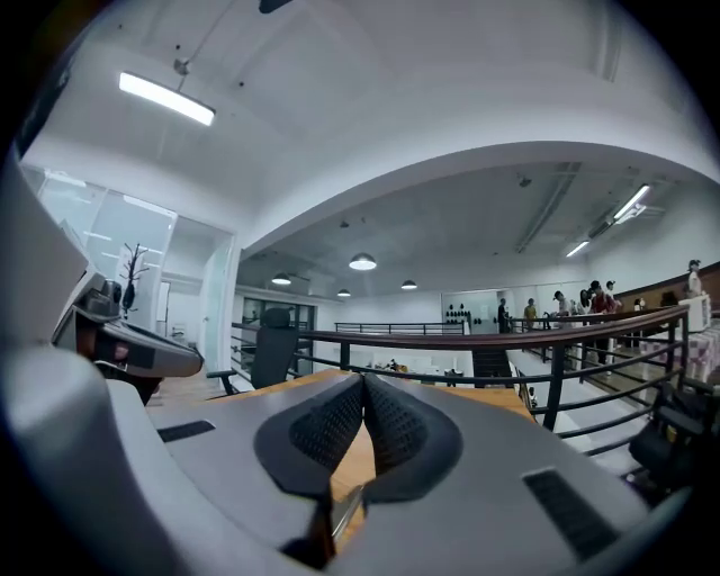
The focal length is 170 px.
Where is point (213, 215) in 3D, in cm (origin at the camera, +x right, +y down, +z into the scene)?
(-246.8, -122.1, 211.9)

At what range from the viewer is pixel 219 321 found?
2.157 m

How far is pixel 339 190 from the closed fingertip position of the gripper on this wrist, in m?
1.761

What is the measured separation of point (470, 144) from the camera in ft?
3.001

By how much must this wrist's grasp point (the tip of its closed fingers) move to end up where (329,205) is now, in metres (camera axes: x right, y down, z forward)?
(-0.355, -0.939, 1.550)

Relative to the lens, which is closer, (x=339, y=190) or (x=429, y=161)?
(x=429, y=161)

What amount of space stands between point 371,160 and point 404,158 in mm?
339

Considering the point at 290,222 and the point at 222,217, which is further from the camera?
the point at 222,217

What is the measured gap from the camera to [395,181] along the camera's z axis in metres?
1.328

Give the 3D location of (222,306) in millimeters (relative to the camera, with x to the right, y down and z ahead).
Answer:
(-2199, 261, 2195)

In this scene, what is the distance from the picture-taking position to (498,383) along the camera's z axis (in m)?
0.701

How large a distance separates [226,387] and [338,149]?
2.730 metres

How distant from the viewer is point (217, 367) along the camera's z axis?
2035mm

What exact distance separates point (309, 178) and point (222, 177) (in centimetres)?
195.5

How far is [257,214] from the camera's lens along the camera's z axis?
8.511 feet

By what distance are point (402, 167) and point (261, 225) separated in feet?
7.382

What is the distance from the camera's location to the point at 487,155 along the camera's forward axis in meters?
0.924

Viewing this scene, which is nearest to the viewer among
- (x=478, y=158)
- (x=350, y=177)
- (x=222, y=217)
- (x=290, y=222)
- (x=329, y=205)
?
(x=478, y=158)

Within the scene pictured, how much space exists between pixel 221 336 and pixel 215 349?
0.321m

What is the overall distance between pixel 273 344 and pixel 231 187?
301.5 centimetres

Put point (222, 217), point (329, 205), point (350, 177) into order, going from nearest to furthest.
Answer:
point (350, 177), point (329, 205), point (222, 217)

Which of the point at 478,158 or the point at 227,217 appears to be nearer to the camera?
the point at 478,158

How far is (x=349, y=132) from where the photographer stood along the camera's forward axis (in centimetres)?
165.5

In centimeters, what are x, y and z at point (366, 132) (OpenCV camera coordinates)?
(2.8, -175.8, 149.5)

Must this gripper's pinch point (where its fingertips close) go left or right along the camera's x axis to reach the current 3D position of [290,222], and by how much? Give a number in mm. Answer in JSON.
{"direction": "left", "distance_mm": 892}

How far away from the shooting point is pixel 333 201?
1.611m
